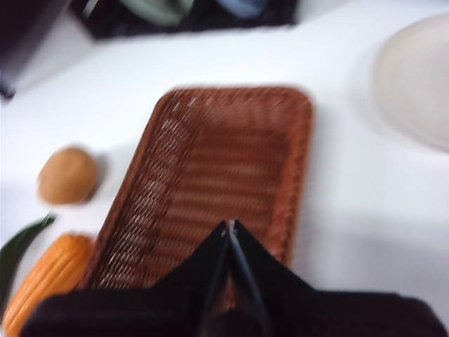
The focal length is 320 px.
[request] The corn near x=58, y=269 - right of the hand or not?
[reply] No
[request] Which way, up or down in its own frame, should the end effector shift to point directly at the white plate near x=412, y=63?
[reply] Up
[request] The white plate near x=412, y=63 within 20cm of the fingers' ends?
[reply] No
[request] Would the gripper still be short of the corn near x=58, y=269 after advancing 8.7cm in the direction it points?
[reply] Yes
